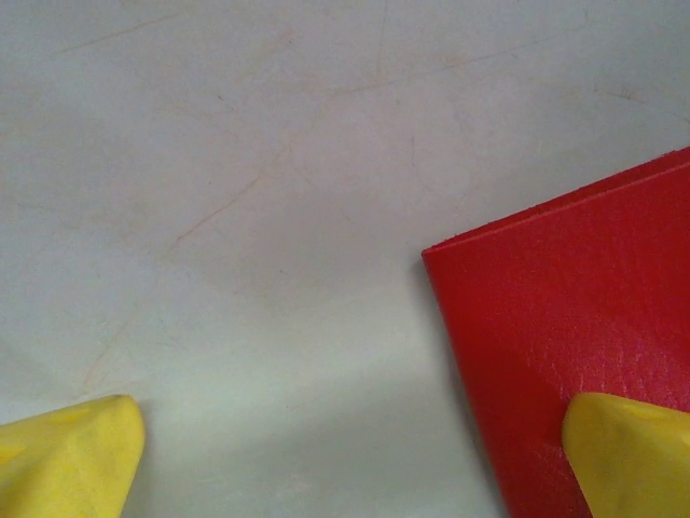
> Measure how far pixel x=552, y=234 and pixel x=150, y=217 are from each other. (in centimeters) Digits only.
9.2
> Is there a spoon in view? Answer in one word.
No
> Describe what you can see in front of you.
A red, leathery folded item lies at the right on a pale, scuffed surface. My two yellow gripper fingertips show at the lower left and lower right, with the right one in front of the red item. The rest of the surface is bare apart from scratches and faint brownish marks.
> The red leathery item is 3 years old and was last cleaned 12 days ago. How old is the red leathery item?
3 years
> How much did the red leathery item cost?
I can't tell from the photo.
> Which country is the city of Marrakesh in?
Morocco
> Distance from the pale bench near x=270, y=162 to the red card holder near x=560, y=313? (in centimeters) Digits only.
7.5
